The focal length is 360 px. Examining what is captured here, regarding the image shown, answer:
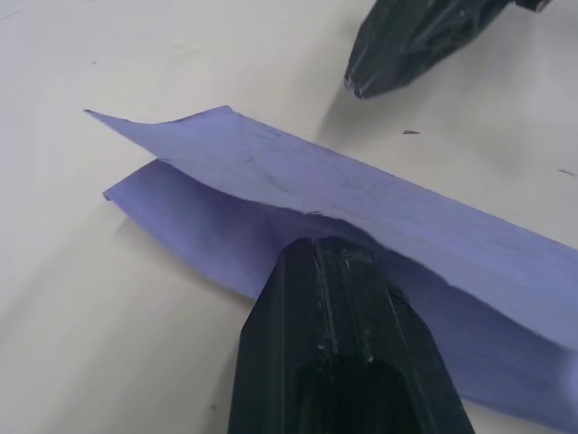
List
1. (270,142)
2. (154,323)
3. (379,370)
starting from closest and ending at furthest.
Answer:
(379,370) < (154,323) < (270,142)

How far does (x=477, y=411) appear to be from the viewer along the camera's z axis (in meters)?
0.076

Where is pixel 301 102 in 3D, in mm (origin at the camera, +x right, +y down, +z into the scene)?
(5, -46, 145)

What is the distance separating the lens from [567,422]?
0.246 ft

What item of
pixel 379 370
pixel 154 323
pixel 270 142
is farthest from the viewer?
pixel 270 142

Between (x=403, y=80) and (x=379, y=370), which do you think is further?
(x=403, y=80)

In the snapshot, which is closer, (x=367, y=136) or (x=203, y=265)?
(x=203, y=265)

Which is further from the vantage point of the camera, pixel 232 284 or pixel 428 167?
pixel 428 167

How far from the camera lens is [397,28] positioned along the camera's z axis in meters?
0.107

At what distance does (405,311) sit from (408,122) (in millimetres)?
96

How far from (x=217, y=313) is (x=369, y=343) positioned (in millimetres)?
47

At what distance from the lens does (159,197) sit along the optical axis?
99 millimetres

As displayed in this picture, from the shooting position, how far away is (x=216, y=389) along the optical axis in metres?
0.083

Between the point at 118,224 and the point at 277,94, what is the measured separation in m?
0.080

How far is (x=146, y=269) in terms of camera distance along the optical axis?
0.098 meters

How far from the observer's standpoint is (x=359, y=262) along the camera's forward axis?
0.233 feet

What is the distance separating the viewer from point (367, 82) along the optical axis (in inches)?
4.33

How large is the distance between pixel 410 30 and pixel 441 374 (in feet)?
0.307

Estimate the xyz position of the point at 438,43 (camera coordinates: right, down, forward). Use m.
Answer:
(0.045, -0.052, 0.107)

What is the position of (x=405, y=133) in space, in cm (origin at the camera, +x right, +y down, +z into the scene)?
(4.4, -3.2, 13.8)

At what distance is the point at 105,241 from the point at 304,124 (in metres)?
0.079

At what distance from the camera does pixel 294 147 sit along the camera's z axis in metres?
0.136
